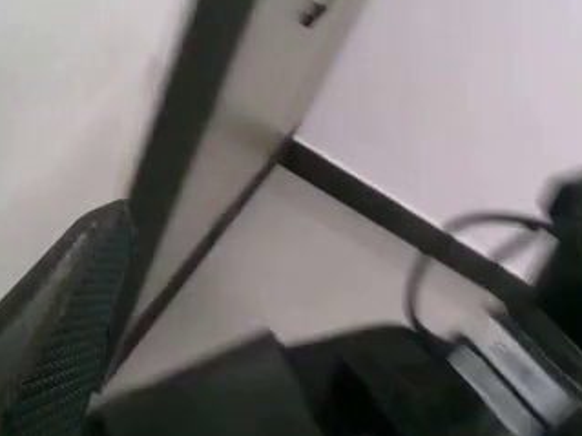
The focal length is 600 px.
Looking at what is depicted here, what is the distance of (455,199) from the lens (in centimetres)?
99.6

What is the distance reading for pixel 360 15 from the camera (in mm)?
879

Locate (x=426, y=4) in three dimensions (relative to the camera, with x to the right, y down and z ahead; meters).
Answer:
(0.191, -0.302, 0.847)

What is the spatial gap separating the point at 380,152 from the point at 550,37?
30.5cm

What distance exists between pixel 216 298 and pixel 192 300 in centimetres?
3.6

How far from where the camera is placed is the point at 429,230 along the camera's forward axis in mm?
1044

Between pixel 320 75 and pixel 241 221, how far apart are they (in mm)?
259

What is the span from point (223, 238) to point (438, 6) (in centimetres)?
46.1

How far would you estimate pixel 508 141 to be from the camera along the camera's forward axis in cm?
91.7

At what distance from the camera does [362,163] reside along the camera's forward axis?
1.012 meters

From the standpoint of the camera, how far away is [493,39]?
84.5 cm

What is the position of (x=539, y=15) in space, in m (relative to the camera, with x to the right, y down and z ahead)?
(0.341, -0.278, 0.813)

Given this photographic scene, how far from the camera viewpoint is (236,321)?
0.838 m

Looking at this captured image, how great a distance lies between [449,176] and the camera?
0.977m

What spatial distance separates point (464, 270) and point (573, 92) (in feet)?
1.192

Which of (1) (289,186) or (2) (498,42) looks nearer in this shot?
(2) (498,42)

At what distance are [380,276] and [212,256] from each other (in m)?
0.304

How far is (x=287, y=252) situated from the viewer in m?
0.960

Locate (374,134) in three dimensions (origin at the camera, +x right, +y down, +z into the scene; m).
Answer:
(0.137, -0.137, 0.977)
